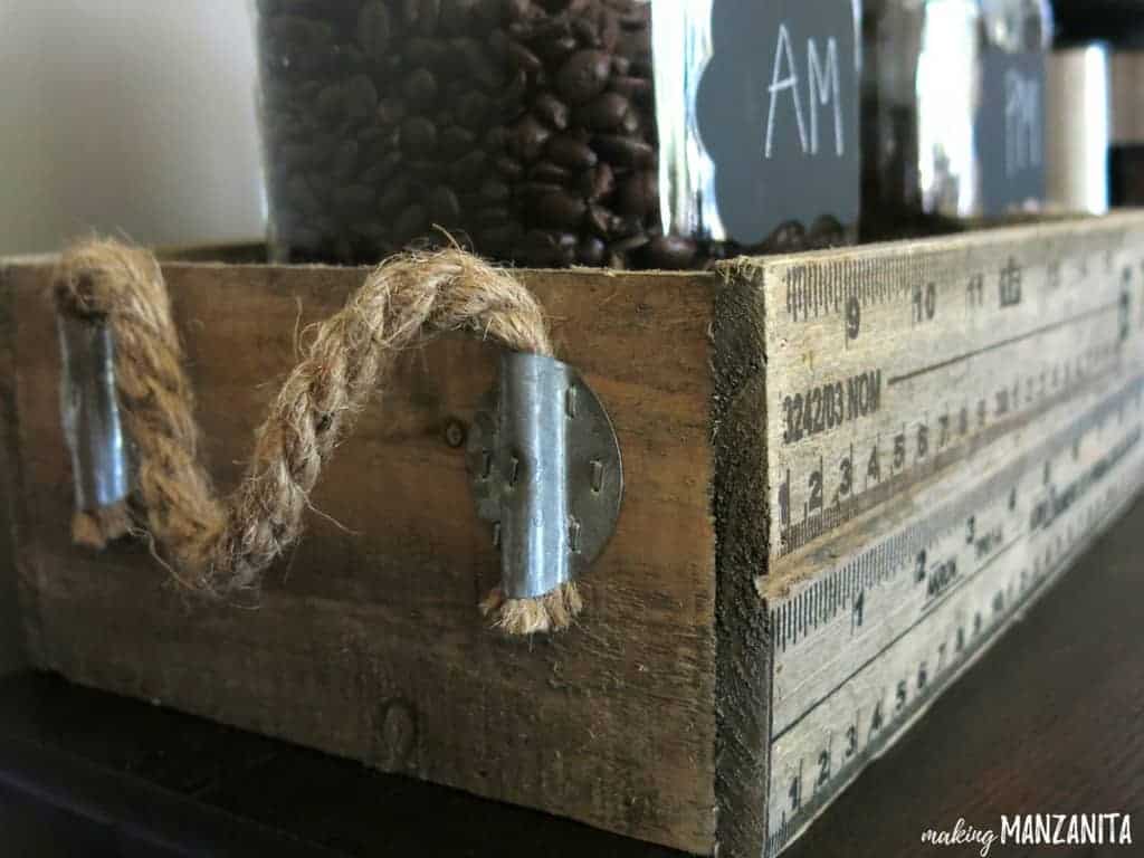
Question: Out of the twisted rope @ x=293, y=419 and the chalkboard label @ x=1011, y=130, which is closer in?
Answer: The twisted rope.

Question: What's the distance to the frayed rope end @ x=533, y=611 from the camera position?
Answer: 24.8 cm.

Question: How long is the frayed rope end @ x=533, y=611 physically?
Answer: 1.4 cm.

